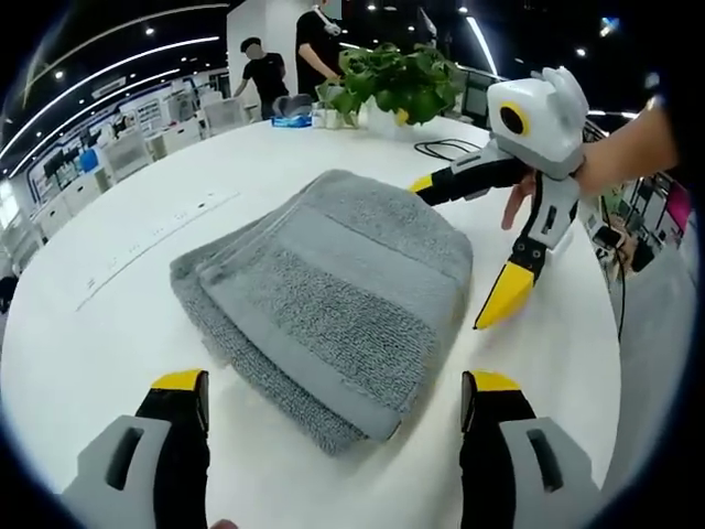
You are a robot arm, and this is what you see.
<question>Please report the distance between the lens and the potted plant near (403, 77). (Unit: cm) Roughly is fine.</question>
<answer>The camera is 42 cm from the potted plant near (403, 77).</answer>
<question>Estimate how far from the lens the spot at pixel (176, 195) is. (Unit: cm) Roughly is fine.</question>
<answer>Roughly 32 cm from the viewpoint.</answer>
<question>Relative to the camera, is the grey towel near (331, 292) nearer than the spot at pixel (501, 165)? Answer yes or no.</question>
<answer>yes</answer>
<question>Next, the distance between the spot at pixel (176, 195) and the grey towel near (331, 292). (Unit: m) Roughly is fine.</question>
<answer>Close to 0.37 m.</answer>
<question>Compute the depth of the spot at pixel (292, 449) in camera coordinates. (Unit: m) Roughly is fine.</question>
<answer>0.10 m, roughly.</answer>
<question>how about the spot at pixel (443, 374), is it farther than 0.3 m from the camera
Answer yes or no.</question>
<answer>no</answer>
